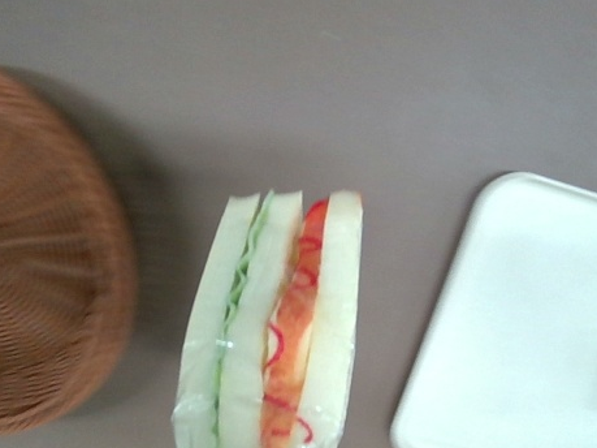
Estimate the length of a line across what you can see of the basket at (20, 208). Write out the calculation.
True size ~ 25.8 cm
Opposite edges: (20, 84), (20, 429)
Apparent size = 429 - 84 = 345 px
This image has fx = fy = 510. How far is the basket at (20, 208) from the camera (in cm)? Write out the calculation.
Distance from the camera = focal length * true size / apparent size = 510 * 25.8 / 345 = 38.1 cm
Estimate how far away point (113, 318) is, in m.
0.377
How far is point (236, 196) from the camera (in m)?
0.393
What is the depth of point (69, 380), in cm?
39.4
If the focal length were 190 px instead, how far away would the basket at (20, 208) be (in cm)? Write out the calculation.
Distance from the camera = focal length * true size / apparent size = 190 * 25.8 / 345 = 14.2 cm
